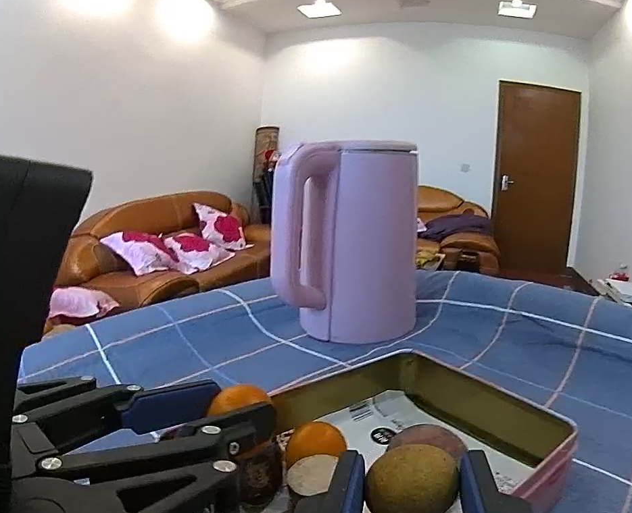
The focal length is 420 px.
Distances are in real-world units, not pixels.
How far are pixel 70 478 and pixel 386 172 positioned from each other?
0.373 meters

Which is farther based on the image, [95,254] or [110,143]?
[110,143]

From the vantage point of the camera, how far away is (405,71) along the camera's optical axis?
4110 mm

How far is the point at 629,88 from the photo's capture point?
94.65 inches

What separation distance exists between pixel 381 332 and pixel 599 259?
11.367 feet

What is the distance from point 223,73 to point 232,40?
430mm

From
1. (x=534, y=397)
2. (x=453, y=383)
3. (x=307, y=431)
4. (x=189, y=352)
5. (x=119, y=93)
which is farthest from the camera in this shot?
(x=119, y=93)

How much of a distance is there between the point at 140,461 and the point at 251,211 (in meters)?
4.492

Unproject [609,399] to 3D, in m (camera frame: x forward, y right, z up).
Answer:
(0.274, 0.249, -0.114)

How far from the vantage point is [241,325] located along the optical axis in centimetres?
47.1

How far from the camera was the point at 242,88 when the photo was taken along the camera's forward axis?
14.240 feet

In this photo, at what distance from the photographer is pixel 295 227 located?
1.268 ft

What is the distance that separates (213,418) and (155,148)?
351.5 centimetres

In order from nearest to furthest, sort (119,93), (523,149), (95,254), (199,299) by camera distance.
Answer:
(199,299), (95,254), (119,93), (523,149)

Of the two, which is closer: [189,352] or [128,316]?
[189,352]

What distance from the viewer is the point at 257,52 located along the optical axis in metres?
4.489

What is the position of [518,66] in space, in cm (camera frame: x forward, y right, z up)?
(370.7, 194.6, 214.2)

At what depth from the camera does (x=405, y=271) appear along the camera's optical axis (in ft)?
1.457

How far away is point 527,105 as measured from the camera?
3.749m

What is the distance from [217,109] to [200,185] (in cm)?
82.1

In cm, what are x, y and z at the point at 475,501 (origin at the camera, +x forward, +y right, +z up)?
(7.8, 3.5, -5.6)

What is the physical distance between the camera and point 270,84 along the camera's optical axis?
4625 millimetres

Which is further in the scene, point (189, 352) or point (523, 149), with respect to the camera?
point (523, 149)
